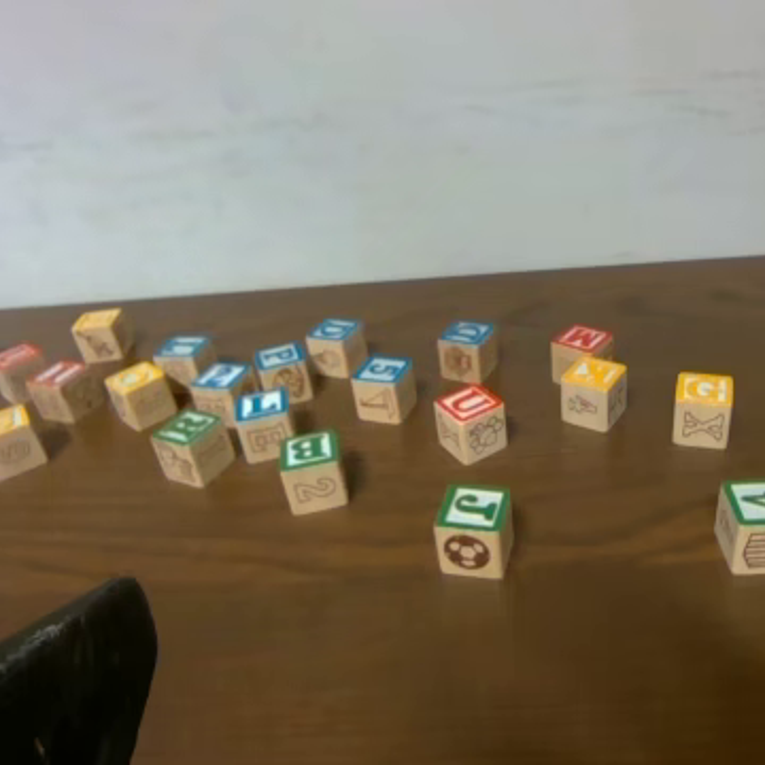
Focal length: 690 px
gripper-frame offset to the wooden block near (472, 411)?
In the end effector's own frame, reaching the wooden block near (472, 411) takes a move of 0.4 inches to the left, 4.1 inches down and 10.6 inches forward.
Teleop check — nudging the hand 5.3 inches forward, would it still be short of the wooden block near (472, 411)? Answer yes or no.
Yes.
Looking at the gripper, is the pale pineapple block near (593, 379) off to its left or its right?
I'm going with right.
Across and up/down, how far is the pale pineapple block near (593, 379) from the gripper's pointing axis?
Go 2.4 inches to the right and 3.8 inches down.
